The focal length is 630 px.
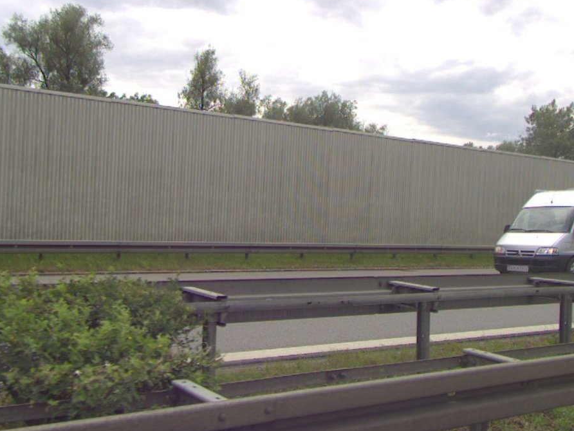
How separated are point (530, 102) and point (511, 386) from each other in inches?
3324

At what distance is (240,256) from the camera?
18.1 meters

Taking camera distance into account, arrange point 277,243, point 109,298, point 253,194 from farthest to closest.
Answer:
point 253,194 > point 277,243 > point 109,298

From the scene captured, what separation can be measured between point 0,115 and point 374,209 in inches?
528

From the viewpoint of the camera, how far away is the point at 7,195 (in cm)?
1576

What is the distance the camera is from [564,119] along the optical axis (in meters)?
79.4

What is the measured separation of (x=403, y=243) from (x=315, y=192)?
134 inches

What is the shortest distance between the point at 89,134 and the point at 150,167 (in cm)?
205

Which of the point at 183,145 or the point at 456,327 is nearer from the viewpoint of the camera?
the point at 456,327

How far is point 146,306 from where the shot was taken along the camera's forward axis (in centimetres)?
344

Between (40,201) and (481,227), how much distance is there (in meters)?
18.3

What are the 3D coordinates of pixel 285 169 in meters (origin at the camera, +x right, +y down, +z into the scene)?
(-0.09, -1.45, 21.08)

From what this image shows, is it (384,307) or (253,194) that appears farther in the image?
(253,194)

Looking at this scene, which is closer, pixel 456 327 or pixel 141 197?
pixel 456 327

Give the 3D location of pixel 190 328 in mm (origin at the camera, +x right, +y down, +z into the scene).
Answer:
(-518, 578, 3333)

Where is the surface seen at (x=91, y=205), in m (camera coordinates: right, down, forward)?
(-5.44, -0.25, 17.12)

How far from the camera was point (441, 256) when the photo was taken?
2271 cm

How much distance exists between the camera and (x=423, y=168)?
82.3 ft

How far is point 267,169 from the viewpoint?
20.6 metres

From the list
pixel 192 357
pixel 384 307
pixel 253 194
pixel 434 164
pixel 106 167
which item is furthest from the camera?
pixel 434 164

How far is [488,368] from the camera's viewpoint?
345cm

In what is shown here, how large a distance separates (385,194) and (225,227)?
22.8ft

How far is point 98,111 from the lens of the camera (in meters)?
17.2
